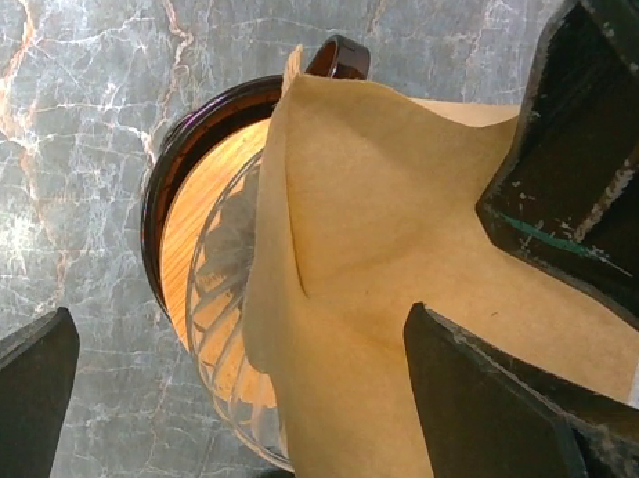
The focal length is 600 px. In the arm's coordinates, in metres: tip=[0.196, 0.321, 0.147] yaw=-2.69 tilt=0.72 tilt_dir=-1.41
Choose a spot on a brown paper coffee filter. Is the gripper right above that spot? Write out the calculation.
Brown paper coffee filter: pixel (381, 162)
Spot straight below the gripper: (171, 232)
Error right in the picture ≈ 0.034 m
Error up in the picture ≈ 0.039 m
Picture right, in the arm's axes = (cos(yaw), sin(yaw)) = (cos(-2.69), sin(-2.69)) = (-0.900, -0.436)
Picture up, in the arm's axes = (-sin(yaw), cos(yaw)) = (0.436, -0.900)
Move = error right × picture right + error up × picture up = 0.034 × (-0.900, -0.436) + 0.039 × (0.436, -0.900) = (-0.014, -0.050) m
New position = tip + move = (0.196, 0.321) + (-0.014, -0.050) = (0.182, 0.271) m
Length of the move = √((-0.014)² + (-0.050)²) = 0.052 m
Lined up (within 0.02 m)? 0.052 ≥ 0.02, so no
